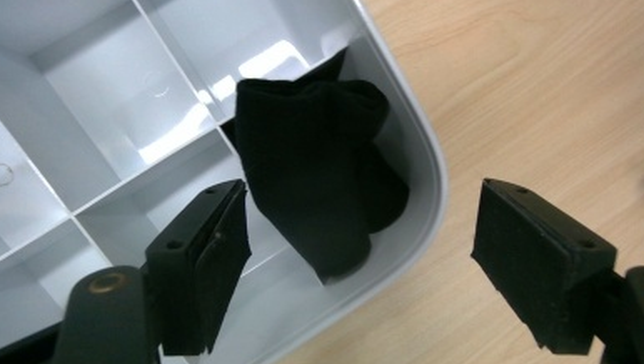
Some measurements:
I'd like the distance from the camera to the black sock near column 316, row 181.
approx. 12.4 centimetres
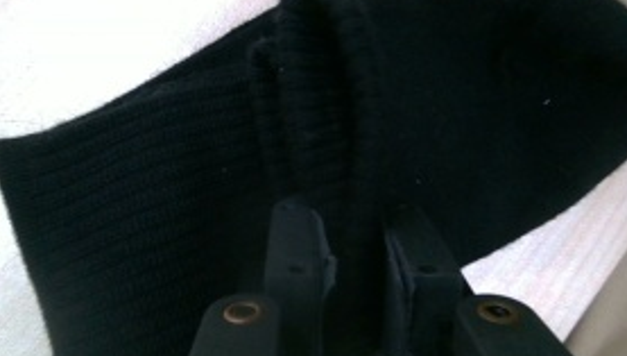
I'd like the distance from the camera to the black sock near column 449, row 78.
approx. 10.6 centimetres
